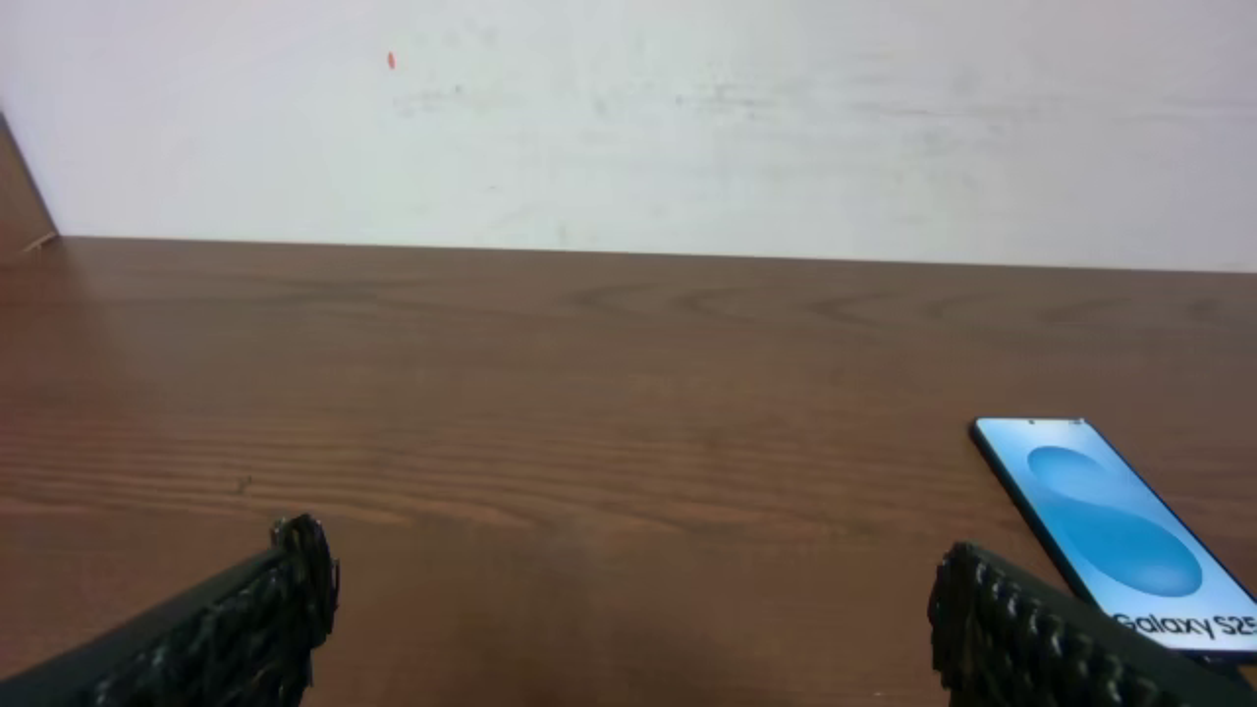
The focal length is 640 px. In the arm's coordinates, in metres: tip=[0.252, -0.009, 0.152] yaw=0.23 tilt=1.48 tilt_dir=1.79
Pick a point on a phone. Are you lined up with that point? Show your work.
Phone: at (1136, 566)
Spot straight below the gripper: below the image
Gap right in the image ≈ 0.243 m
Gap up in the image ≈ 0.138 m
Image right, in the arm's axes = (cos(yaw), sin(yaw)) = (cos(0.23), sin(0.23)) = (0.974, 0.228)
Image up, in the arm's axes = (-sin(yaw), cos(yaw)) = (-0.228, 0.974)
Move = gap right × image right + gap up × image up = 0.243 × (0.974, 0.228) + 0.138 × (-0.228, 0.974) = (0.205, 0.190) m
Target = tip + move = (0.252, -0.009) + (0.205, 0.190) = (0.457, 0.181) m
Distance to move = √(0.205² + 0.190²) = 0.280 m
Lined up (within 0.02 m)? 0.280 ≥ 0.02, so no
